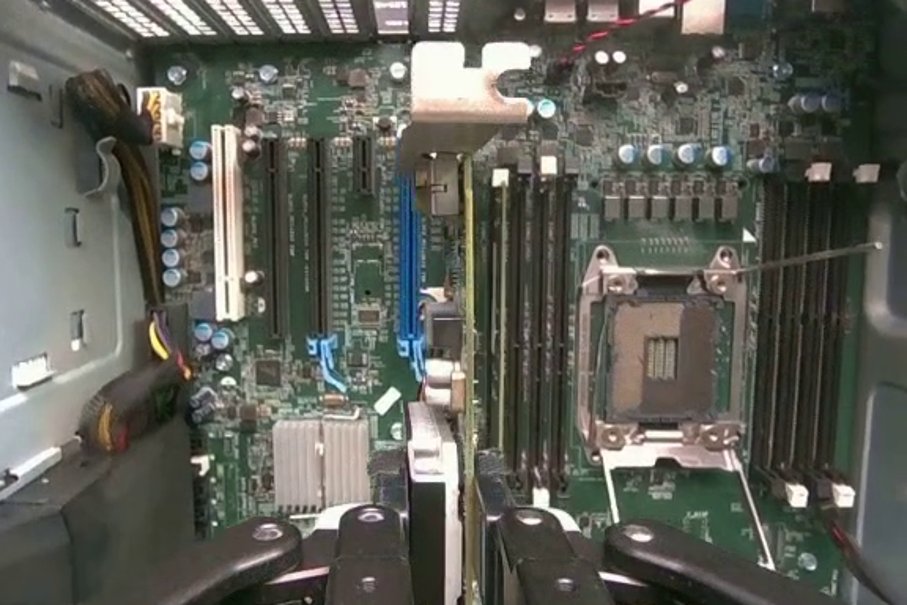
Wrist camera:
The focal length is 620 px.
A gripper closing on the CPU socket needs an opening of about 0.075 m.
The CPU socket is at a depth of 0.284 m.
Going straight from the gpu @ (438, 481) to the CPU socket @ (663, 353) covers 0.193 m.
